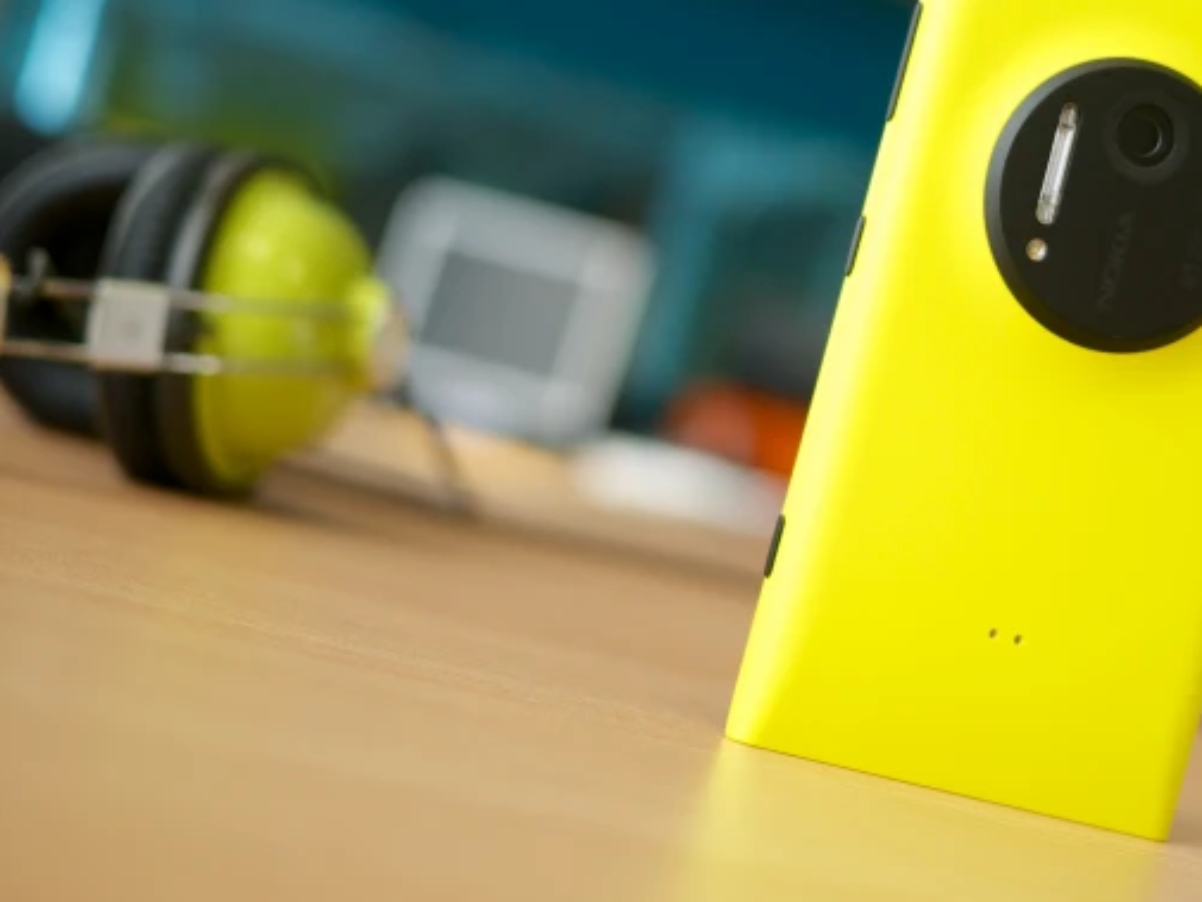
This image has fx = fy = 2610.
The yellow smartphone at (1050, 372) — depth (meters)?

0.442

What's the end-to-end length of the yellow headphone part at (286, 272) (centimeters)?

6.5

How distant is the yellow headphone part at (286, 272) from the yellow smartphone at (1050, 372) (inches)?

8.0

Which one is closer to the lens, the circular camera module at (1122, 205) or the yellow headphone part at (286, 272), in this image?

circular camera module

